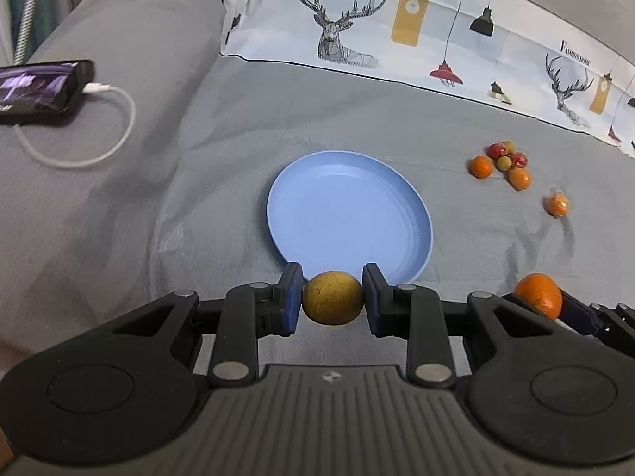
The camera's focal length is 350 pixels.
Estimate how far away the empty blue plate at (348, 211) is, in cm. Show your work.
True size: about 19.9 cm
Opposite edges: (266, 210), (431, 222)
Size in pixels = sqrt((431 - 266)^2 + (222 - 210)^2) = 165 px
Depth = focal length * true size / size in pixels = 350 * 19.9 / 165 = 42.2 cm
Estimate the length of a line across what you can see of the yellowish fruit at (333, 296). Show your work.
True size: about 2.2 cm
Opposite edges: (333, 270), (333, 325)
Size in pixels = 325 - 270 = 55 px
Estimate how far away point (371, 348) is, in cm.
32.5
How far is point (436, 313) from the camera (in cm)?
8.5
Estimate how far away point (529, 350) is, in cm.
6.1
